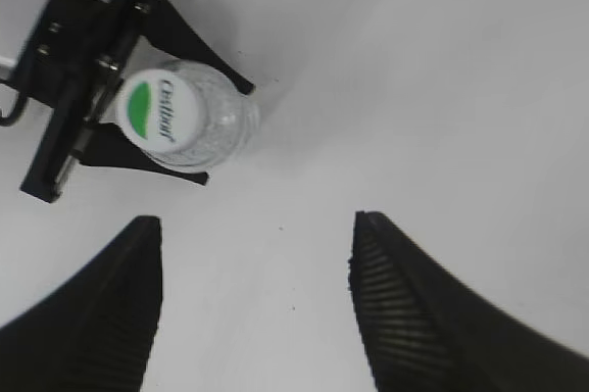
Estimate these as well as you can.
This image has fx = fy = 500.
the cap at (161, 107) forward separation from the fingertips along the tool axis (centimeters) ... 7.6
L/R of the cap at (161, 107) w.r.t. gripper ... left
